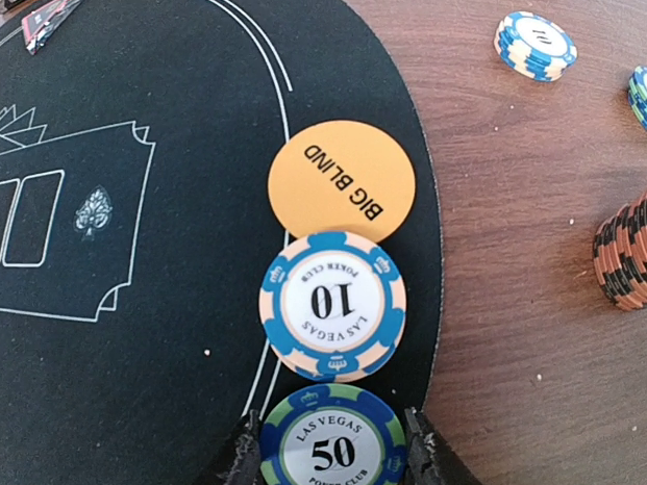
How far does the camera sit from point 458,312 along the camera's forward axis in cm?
10.6

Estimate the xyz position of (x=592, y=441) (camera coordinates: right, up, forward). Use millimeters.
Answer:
(96, -72, 87)

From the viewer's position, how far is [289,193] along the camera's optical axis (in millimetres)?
115

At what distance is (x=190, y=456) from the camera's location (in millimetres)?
94

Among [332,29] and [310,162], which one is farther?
[332,29]

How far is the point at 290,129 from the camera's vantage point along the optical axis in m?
0.127

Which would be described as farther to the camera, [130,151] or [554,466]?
[130,151]

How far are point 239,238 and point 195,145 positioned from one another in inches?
1.76

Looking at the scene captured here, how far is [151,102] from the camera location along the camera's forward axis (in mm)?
138

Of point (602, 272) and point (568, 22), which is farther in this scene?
point (568, 22)

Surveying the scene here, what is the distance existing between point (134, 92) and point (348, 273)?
0.133 metres

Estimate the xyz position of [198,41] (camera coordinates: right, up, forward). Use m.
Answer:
(-0.062, 0.100, 0.149)

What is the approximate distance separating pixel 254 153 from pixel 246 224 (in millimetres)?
28

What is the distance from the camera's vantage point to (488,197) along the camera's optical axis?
11.8 centimetres

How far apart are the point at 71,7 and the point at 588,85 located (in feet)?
1.127

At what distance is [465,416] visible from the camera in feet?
0.313

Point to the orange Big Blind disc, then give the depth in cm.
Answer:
(340, 182), 11.5 cm

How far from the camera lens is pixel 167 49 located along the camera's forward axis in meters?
0.149
